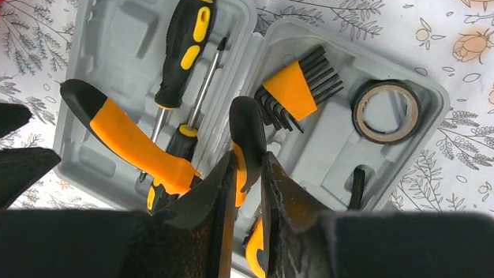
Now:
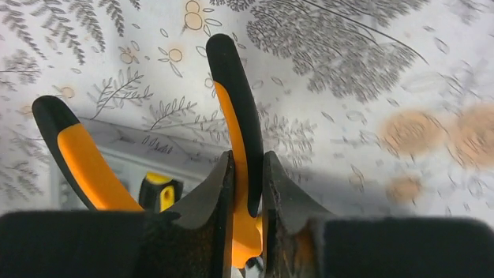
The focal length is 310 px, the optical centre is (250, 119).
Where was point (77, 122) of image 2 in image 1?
moved
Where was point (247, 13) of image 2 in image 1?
out of view
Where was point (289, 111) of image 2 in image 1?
out of view
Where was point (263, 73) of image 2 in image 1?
out of view
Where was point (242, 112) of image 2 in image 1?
moved
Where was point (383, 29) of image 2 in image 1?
out of view
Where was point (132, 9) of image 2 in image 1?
out of view
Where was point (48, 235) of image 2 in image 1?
on the gripper
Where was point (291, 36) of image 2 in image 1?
out of view
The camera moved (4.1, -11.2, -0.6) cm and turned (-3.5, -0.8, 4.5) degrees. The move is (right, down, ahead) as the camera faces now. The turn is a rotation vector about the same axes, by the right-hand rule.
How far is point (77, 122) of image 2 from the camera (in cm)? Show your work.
Same point in image 1: it moved, so can't triangulate
Estimated depth ≈ 13.8 cm
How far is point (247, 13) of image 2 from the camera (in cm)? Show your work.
Same point in image 1: out of view, so can't triangulate
Estimated depth ≈ 17.1 cm
